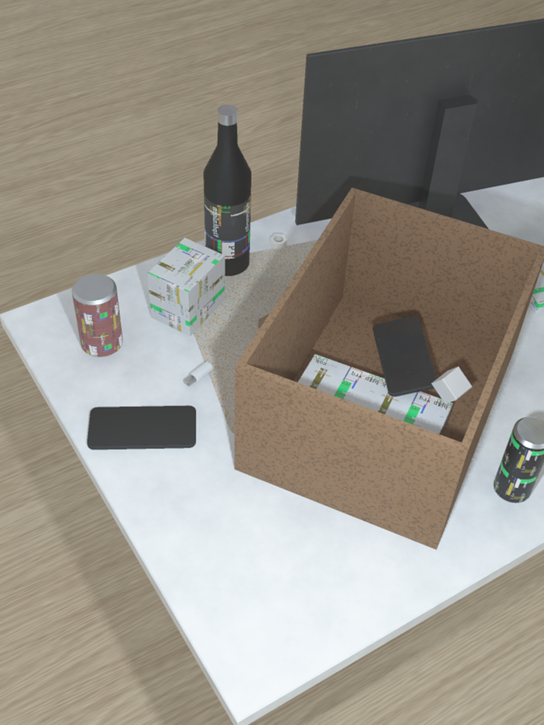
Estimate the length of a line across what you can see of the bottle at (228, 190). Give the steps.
Real span ≈ 7.3 cm
Edge pixels: (204, 190), (251, 190)
Apparent span = 251 - 204 = 47 px
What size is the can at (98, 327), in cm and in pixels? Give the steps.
Real span ≈ 13.1 cm
Edge pixels: (92, 274), (102, 356)
Apparent span = √((102 - 92)² + (356 - 274)²) = 83 px
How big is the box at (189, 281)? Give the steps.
Real span ≈ 14.8 cm
Edge pixels: (155, 318), (217, 253)
Apparent span = √((217 - 155)² + (318 - 253)²) = 90 px
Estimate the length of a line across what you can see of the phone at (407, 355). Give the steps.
Real span ≈ 7.0 cm
Edge pixels: (380, 362), (428, 350)
Apparent span = √((428 - 380)² + (362 - 350)²) = 49 px
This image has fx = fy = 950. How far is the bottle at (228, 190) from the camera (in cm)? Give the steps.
Distance = focal length · real span / apparent span = 950 · 7.3 / 47 = 147.6 cm
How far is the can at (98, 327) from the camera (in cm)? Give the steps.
Distance = focal length · real span / apparent span = 950 · 13.1 / 83 = 149.9 cm
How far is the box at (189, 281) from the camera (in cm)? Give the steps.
Distance = focal length · real span / apparent span = 950 · 14.8 / 90 = 156.2 cm
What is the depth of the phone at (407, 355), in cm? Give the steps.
Distance = focal length · real span / apparent span = 950 · 7.0 / 49 = 135.7 cm
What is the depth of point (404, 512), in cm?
123.7
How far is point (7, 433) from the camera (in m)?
2.144
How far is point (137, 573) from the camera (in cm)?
192.0
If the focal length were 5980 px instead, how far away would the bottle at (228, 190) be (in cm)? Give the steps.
Distance = focal length · real span / apparent span = 5980 · 7.3 / 47 = 928.8 cm
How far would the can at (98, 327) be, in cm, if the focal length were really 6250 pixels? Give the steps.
Distance = focal length · real span / apparent span = 6250 · 13.1 / 83 = 986.4 cm
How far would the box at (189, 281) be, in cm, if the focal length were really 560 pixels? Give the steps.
Distance = focal length · real span / apparent span = 560 · 14.8 / 90 = 92.1 cm
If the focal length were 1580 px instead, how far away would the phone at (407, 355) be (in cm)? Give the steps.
Distance = focal length · real span / apparent span = 1580 · 7.0 / 49 = 225.7 cm
